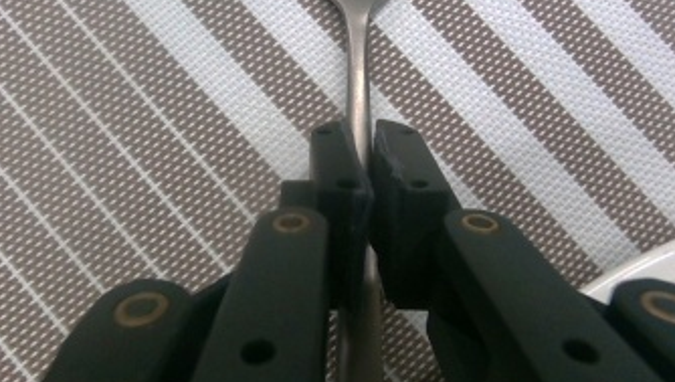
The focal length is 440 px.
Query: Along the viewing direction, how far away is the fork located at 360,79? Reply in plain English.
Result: 10.9 cm from the camera.
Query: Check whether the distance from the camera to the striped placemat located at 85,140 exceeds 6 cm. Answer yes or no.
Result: yes
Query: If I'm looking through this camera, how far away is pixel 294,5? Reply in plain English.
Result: Close to 11.4 cm.
